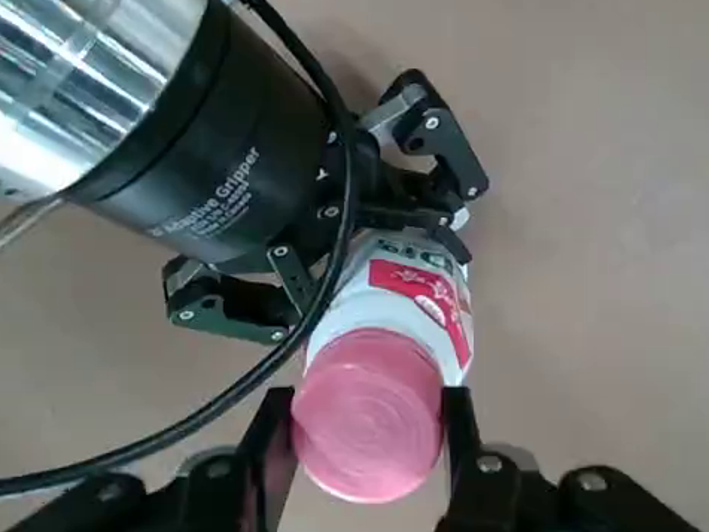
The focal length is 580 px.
Seen in this image, does the gripper lie right or left of the red-pink label?
left

In the wrist camera image, which vertical direction is the pink cap seen at (367,406) from the red-pink label? Reply with down or up.
down

i want the bottle seen at (393,340) where the pink cap seen at (367,406) is. how far left/right, up/down and forward/back in camera terms? Give it in centimetres.
0.6 cm to the left; 1.3 cm down; 1.3 cm back

